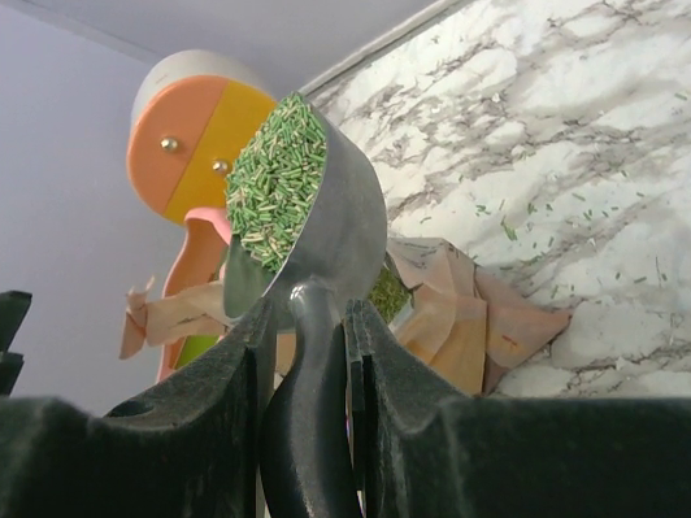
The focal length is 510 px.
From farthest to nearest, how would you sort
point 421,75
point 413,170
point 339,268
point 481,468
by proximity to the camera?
point 421,75 → point 413,170 → point 339,268 → point 481,468

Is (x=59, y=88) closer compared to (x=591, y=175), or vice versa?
(x=591, y=175)

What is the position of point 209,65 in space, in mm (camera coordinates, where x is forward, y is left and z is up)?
(686, 186, 265)

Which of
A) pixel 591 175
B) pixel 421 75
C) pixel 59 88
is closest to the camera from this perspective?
pixel 591 175

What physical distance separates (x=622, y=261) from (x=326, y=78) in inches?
24.32

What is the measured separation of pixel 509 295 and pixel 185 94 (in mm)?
480

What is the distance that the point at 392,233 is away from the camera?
22.65 inches

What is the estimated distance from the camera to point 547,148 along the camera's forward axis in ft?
1.428

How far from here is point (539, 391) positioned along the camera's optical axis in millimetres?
380

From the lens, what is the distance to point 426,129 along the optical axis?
57.9cm

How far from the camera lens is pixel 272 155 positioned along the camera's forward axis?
223mm

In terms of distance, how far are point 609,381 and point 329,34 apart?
2.038 feet

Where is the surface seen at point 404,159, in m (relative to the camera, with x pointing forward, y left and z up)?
(0.596, -0.069, 0.117)

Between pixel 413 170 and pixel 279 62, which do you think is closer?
pixel 413 170

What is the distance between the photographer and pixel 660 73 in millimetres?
371

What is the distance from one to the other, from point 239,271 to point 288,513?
14.2 cm

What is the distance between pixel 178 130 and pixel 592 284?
1.745 feet

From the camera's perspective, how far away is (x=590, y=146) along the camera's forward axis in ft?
1.320

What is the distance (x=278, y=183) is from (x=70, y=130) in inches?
30.68

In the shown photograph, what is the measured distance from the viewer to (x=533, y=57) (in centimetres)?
47.8

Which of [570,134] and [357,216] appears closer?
[357,216]

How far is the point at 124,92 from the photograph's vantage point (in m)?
0.892

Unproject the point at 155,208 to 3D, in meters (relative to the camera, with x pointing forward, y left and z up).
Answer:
(0.720, 0.271, 0.072)
